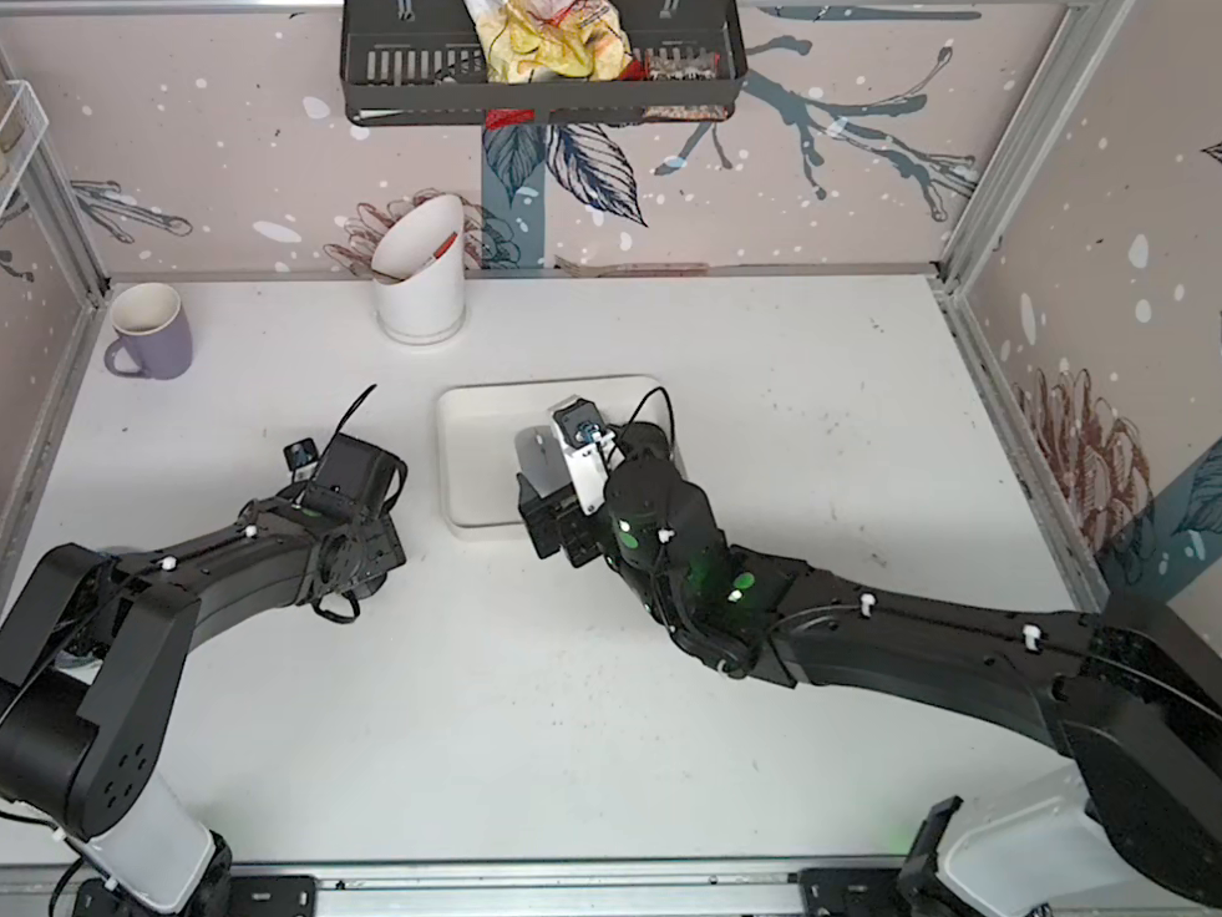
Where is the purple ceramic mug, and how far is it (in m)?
(152, 333), 1.036 m
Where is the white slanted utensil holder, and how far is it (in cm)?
(420, 269), 105.9 cm
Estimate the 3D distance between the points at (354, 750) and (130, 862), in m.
0.30
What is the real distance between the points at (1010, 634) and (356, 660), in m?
0.59
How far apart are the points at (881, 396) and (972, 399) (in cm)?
10.7
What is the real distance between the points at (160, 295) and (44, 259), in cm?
21.0
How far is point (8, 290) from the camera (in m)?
1.09
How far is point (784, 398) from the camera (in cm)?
110.2
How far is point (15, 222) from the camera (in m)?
1.10
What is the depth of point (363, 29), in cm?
92.6
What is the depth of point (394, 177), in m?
1.17
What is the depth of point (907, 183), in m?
1.20
